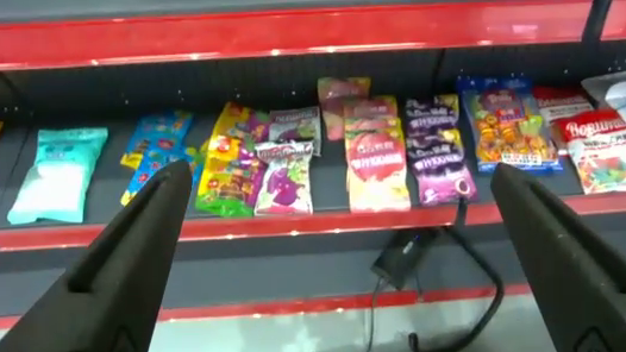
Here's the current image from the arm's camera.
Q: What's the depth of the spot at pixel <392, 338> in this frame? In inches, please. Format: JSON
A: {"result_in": 41.0}
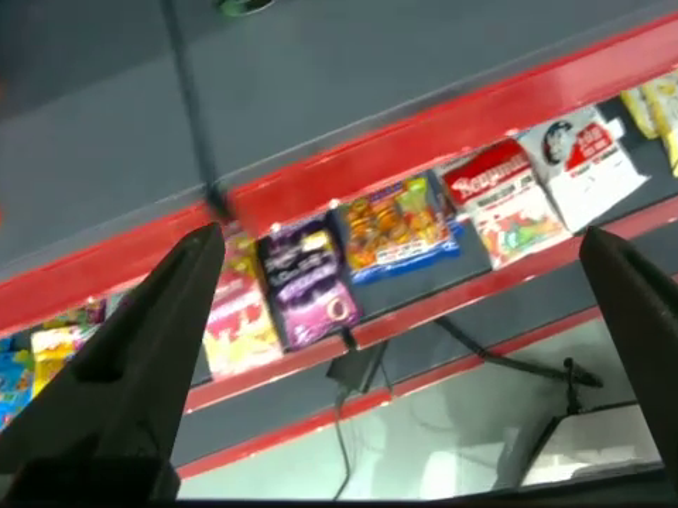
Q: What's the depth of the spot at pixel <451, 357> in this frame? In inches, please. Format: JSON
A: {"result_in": 40.3}
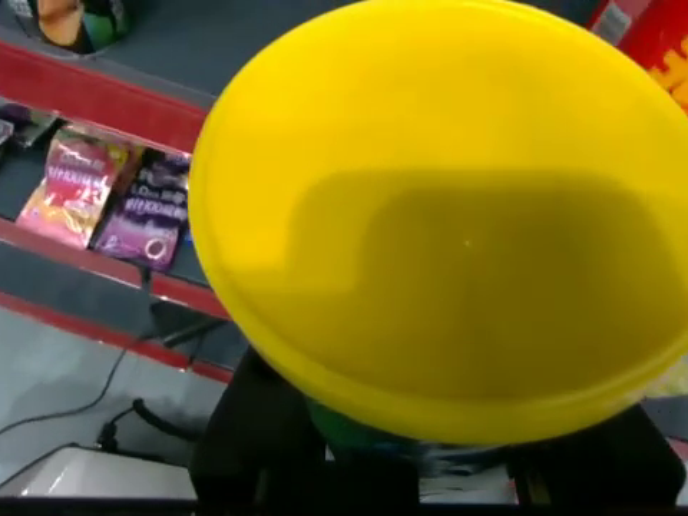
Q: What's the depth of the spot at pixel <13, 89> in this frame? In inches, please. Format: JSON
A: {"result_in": 13.6}
